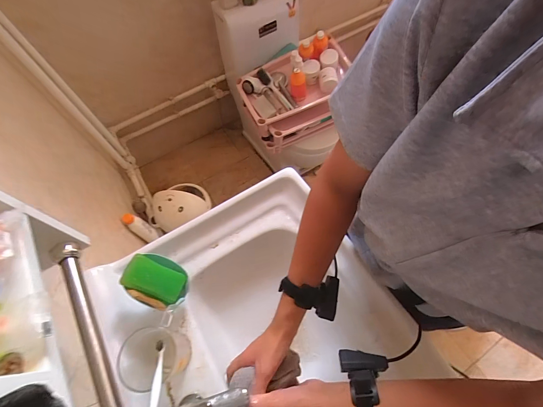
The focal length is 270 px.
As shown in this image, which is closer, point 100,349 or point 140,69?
point 100,349

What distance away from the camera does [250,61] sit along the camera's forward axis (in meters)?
1.402

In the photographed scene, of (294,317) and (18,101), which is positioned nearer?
(294,317)

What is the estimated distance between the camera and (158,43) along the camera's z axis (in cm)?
128.9

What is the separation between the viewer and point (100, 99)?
1232 mm

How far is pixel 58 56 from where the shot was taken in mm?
1089

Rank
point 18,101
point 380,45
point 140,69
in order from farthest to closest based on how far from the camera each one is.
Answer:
1. point 140,69
2. point 18,101
3. point 380,45

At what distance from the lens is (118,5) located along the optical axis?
3.608 feet

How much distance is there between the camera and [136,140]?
1.476 m

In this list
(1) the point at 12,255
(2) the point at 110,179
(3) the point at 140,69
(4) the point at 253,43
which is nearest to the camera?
(1) the point at 12,255

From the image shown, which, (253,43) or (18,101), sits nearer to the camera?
(18,101)

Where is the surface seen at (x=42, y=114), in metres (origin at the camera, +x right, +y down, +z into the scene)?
(-0.655, -0.254, 0.787)

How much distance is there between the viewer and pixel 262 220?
0.610 meters

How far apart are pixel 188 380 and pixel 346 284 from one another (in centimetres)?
33.9

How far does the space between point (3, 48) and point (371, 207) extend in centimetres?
96.9

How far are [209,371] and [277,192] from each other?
371mm

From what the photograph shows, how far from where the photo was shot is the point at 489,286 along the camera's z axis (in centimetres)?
24.6

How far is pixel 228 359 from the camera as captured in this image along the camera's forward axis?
0.560 meters

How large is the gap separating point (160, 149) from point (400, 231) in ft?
5.392

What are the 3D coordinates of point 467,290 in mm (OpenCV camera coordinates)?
(188, 83, 263)

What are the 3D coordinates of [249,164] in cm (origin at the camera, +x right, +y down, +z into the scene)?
(-13.8, -24.1, 169.6)

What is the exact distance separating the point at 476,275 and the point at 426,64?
0.627 feet

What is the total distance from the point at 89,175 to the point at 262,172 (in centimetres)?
98.1
